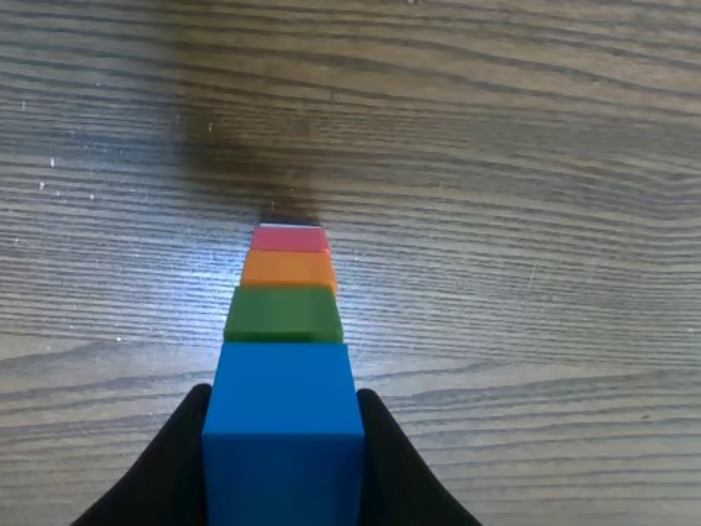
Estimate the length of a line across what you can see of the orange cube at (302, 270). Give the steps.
True size ~ 2.4 cm
Opposite edges: (245, 267), (334, 272)
Size in the image = sqrt((334 - 245)**2 + (272 - 267)**2) = 89 px
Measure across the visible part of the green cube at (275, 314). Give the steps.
True size ~ 2.4 cm
Opposite edges: (228, 314), (338, 314)
Size in the image = 338 - 228 = 110 px
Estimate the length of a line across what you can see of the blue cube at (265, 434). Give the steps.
True size ~ 2.5 cm
Opposite edges: (203, 434), (362, 434)
Size in the image = 362 - 203 = 159 px
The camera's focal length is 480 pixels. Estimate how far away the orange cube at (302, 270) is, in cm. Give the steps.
Depth = focal length * true size / size in the image = 480 * 2.4 / 89 = 12.9 cm
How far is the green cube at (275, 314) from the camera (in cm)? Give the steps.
Depth = focal length * true size / size in the image = 480 * 2.4 / 110 = 10.5 cm
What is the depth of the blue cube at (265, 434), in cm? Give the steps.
Depth = focal length * true size / size in the image = 480 * 2.5 / 159 = 7.5 cm
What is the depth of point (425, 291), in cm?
21.0
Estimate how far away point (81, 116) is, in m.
0.185
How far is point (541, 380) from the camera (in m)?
0.225
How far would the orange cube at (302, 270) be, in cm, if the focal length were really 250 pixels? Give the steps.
Depth = focal length * true size / size in the image = 250 * 2.4 / 89 = 6.7 cm
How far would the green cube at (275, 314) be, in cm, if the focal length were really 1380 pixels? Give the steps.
Depth = focal length * true size / size in the image = 1380 * 2.4 / 110 = 30.1 cm
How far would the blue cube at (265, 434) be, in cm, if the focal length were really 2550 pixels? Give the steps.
Depth = focal length * true size / size in the image = 2550 * 2.5 / 159 = 40.1 cm
